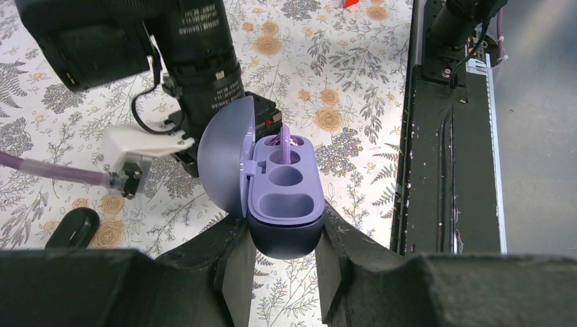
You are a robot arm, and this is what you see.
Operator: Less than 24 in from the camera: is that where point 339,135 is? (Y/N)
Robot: Y
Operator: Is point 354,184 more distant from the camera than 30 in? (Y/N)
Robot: N
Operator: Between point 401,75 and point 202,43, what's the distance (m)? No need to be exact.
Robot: Just about 0.37 m.
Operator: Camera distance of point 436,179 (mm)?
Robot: I'd estimate 400 mm.
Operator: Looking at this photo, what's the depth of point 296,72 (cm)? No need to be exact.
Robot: Estimated at 47 cm.
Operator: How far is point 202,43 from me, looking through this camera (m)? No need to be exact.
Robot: Maybe 0.21 m.
